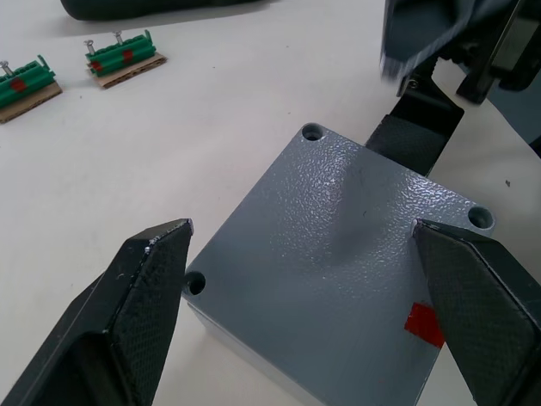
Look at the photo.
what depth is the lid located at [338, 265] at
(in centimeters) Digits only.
10.0

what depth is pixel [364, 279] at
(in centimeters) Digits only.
9.8

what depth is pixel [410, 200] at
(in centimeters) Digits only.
11.2

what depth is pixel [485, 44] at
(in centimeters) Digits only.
12.3

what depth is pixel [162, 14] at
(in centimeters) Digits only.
28.4

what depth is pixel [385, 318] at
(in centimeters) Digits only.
9.6

